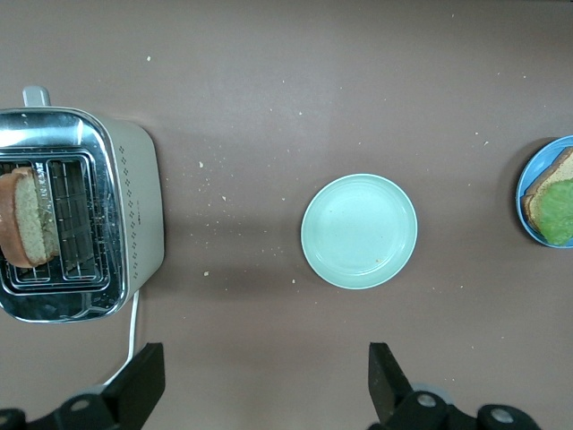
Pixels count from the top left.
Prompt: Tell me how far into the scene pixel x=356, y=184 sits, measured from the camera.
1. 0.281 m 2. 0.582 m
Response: 2

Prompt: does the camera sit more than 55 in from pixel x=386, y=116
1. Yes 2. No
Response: 2

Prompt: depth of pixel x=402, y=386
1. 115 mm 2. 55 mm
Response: 1

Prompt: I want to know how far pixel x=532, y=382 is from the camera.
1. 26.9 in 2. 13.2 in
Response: 1

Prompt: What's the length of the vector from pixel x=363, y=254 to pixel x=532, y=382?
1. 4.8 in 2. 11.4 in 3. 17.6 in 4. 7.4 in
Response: 3

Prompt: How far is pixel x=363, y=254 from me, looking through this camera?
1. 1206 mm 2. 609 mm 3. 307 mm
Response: 2

